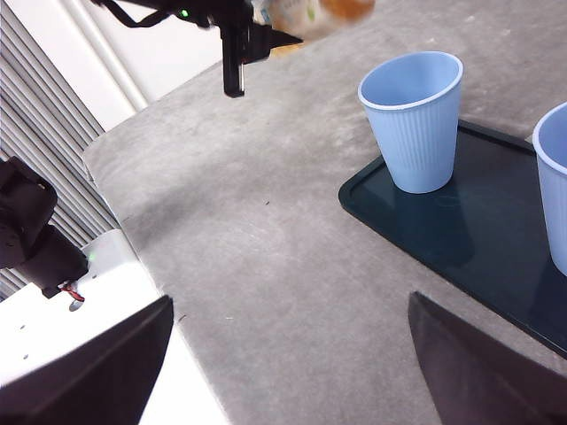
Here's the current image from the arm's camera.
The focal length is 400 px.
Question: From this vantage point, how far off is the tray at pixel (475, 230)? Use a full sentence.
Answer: The range from the camera to the tray at pixel (475, 230) is 333 millimeters.

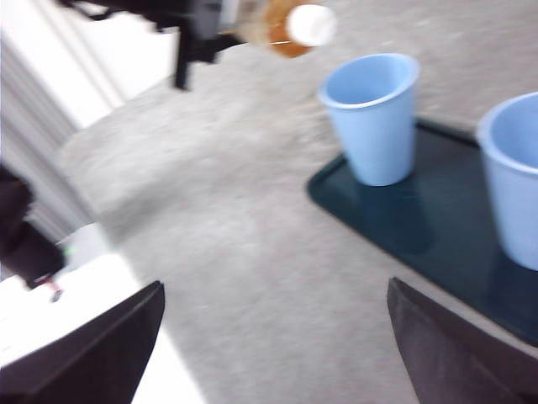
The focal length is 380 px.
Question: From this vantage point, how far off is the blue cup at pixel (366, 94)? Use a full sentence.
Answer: The range from the camera to the blue cup at pixel (366, 94) is 373 millimeters.

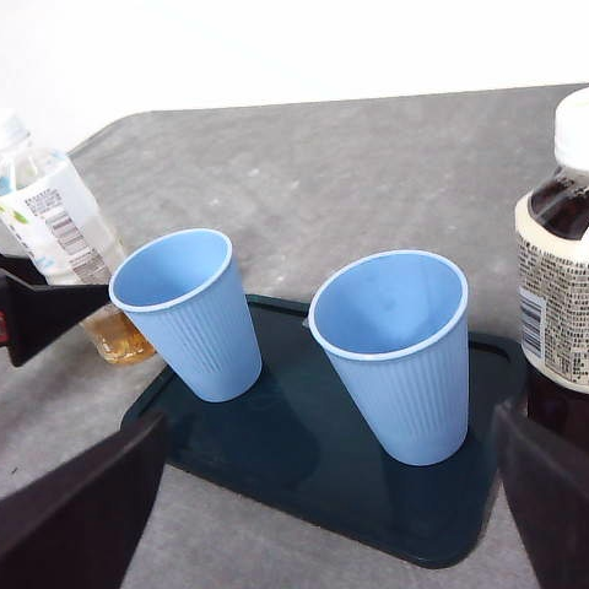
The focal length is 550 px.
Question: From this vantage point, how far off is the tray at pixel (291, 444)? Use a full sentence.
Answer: The range from the camera to the tray at pixel (291, 444) is 362 millimeters.

